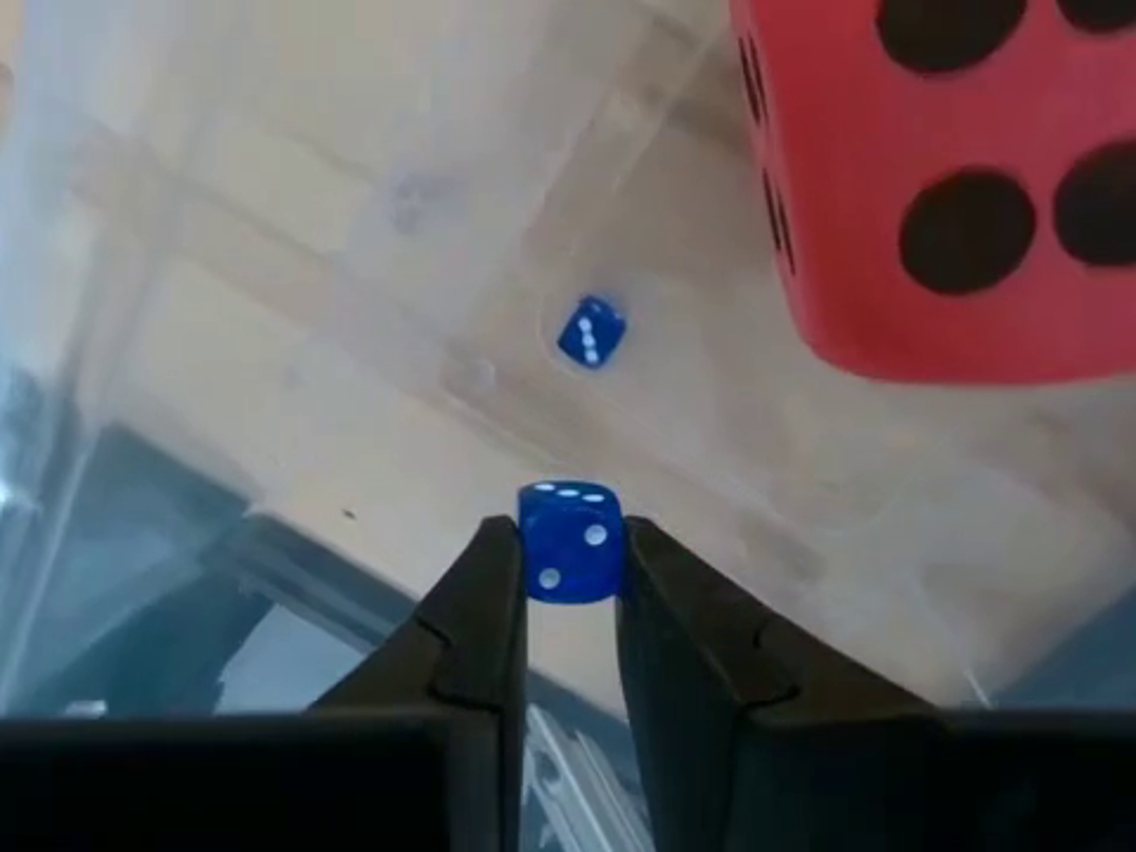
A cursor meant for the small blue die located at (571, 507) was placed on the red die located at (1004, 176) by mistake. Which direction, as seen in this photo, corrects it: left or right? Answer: Left.
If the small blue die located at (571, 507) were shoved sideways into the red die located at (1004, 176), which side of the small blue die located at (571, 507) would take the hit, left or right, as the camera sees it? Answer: Right.
